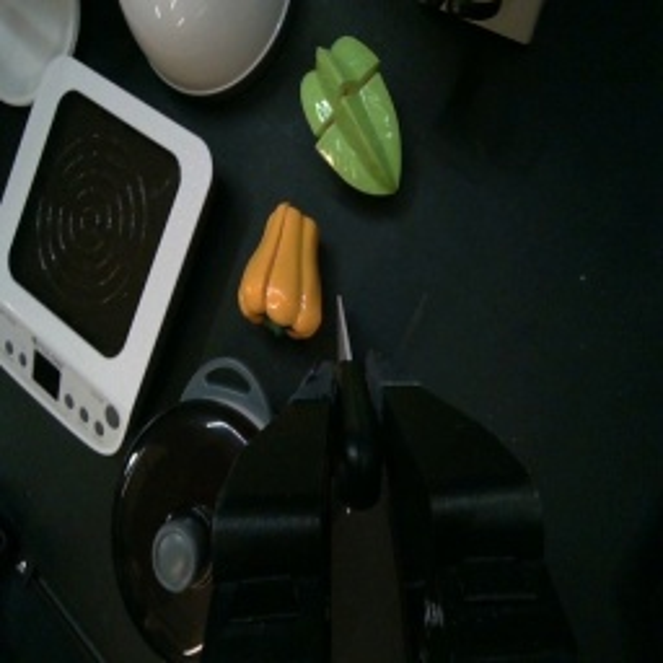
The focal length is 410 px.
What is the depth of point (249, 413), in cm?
21.7
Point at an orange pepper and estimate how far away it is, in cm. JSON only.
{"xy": [286, 270], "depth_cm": 23.1}
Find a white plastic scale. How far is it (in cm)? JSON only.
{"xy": [104, 198], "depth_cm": 27.3}
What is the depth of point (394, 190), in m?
0.241
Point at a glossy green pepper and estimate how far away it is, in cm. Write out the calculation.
Location: (356, 117)
Edges: (315, 133), (391, 107)
Size in the image = √((391 − 315)² + (133 − 107)²) = 80 px
Actual size ≈ 4.5 cm
Distance from the camera = focal length × actual size / size in the image = 410 × 4.5 / 80 = 23.1 cm
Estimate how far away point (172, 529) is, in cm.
19.6
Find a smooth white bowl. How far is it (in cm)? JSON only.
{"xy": [203, 32], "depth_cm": 25.2}
